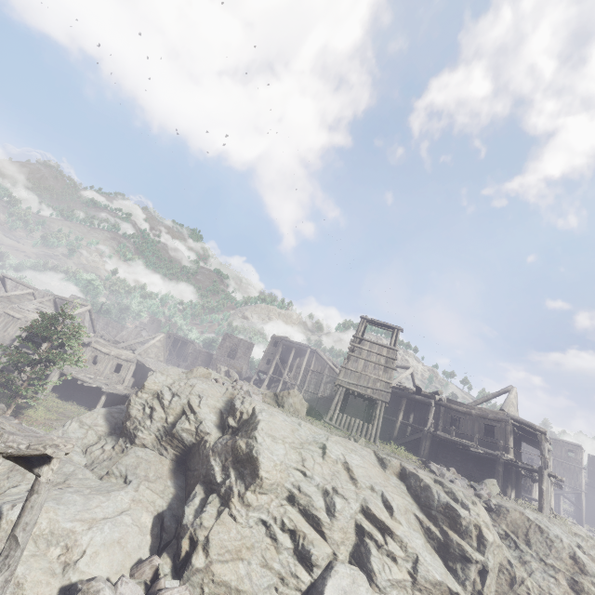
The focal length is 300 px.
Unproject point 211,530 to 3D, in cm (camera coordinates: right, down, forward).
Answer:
(-285, 773, 988)

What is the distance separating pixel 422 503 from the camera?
507 inches

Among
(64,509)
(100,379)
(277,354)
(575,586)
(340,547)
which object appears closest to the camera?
(64,509)

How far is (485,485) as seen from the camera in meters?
16.2

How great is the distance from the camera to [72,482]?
11805 mm

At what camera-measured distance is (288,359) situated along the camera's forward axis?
44938 millimetres

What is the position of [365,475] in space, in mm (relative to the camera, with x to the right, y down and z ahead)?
(2876, 7494, 12523)

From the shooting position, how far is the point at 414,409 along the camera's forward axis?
26594 mm

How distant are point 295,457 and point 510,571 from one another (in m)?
9.51

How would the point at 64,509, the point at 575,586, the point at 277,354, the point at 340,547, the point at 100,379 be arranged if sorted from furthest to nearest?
the point at 277,354 → the point at 100,379 → the point at 575,586 → the point at 340,547 → the point at 64,509

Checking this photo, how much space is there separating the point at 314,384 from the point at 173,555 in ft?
106

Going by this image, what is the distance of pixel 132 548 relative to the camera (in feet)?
32.8

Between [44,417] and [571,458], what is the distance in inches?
2461

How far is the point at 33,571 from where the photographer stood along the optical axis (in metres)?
8.01

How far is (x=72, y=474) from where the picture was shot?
40.1ft

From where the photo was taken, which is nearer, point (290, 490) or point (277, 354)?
point (290, 490)

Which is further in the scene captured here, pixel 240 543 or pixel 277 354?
pixel 277 354

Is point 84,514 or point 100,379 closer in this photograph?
point 84,514

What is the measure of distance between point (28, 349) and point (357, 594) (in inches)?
1344

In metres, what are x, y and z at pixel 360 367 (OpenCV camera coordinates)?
(4.51, 5.05, 21.39)

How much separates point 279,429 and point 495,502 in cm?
1140

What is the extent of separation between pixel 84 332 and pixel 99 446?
8.94 metres

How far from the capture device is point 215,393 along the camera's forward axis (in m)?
16.2
